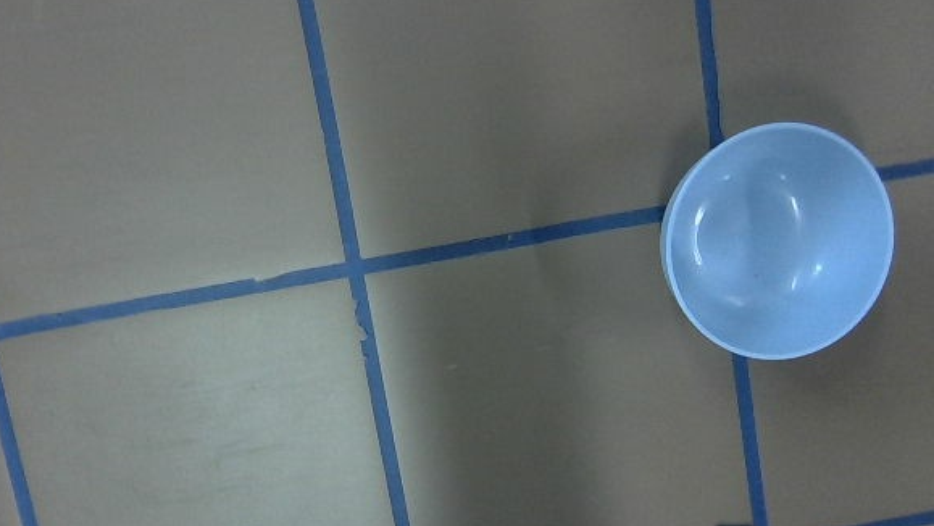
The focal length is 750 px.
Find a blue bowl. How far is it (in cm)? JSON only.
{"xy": [778, 226], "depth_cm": 47.6}
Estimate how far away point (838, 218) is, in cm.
45.6
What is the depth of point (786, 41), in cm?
46.8
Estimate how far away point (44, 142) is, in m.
0.457
